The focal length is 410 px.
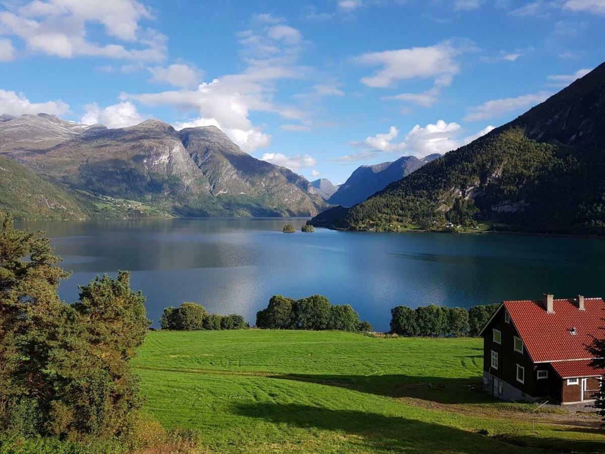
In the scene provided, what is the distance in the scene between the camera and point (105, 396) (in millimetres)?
18266

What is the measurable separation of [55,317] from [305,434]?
13.8 metres

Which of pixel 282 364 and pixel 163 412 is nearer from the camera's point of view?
pixel 163 412

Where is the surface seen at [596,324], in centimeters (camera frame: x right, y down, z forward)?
(2192, 727, 3039)

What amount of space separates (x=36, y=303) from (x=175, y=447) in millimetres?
9828

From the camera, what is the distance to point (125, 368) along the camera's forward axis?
19.2m

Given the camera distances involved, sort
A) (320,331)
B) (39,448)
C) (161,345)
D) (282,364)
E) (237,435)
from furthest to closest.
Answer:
1. (320,331)
2. (161,345)
3. (282,364)
4. (237,435)
5. (39,448)

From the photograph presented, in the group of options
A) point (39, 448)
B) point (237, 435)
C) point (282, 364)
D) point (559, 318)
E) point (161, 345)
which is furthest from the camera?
point (161, 345)

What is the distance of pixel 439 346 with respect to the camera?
46969mm

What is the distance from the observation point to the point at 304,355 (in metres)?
43.0

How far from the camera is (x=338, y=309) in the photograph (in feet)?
220

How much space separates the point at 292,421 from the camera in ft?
78.1

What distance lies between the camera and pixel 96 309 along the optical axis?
63.0ft

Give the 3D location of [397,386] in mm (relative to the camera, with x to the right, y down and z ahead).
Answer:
(7778, 13018, 33375)

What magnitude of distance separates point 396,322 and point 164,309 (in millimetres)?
37255

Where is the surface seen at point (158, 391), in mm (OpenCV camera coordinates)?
(-9746, 11107, 27516)

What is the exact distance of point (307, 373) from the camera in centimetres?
3694

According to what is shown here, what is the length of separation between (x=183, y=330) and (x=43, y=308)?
43132 mm

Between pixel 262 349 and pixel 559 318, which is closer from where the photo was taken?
pixel 559 318

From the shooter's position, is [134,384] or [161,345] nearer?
[134,384]

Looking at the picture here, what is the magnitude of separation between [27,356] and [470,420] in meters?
24.8

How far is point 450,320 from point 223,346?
36309mm

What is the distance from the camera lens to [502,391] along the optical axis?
103 feet
